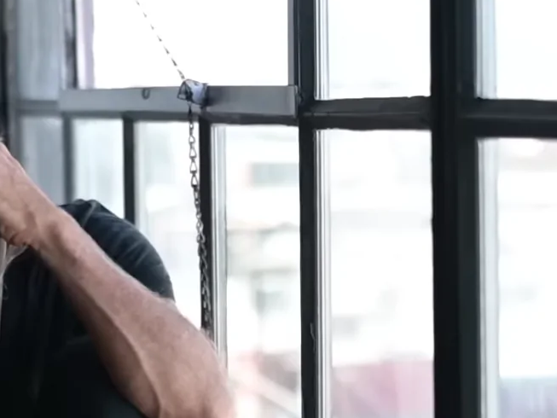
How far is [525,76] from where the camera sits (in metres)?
1.40

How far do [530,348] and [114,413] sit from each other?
0.49 metres

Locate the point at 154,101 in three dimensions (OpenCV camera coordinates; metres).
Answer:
(-0.17, -0.15, 2.21)

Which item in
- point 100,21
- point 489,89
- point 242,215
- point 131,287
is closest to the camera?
point 489,89

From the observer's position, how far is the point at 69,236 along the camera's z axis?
173 cm

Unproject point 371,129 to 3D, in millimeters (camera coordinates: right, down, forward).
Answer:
(97, -83, 1650)

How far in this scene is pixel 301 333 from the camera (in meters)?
1.84

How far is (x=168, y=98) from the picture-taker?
7.07 feet

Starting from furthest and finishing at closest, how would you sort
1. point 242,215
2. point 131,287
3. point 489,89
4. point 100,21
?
point 100,21 > point 242,215 > point 131,287 > point 489,89

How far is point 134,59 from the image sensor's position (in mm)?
2399

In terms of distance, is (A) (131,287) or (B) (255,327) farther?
(B) (255,327)

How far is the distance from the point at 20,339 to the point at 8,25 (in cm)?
103

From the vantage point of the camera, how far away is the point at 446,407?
1.48m

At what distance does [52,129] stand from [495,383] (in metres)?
1.41

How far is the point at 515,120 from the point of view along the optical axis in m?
1.37

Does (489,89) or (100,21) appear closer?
(489,89)

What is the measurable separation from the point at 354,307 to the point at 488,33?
0.43 meters

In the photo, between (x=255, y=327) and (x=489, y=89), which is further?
(x=255, y=327)

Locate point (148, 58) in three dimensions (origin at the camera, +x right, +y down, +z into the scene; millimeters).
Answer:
(-189, -220, 2332)

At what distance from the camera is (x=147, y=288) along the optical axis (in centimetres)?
180

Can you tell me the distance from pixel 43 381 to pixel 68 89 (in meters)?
0.85

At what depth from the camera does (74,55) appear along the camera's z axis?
267 centimetres

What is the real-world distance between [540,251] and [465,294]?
0.30 feet
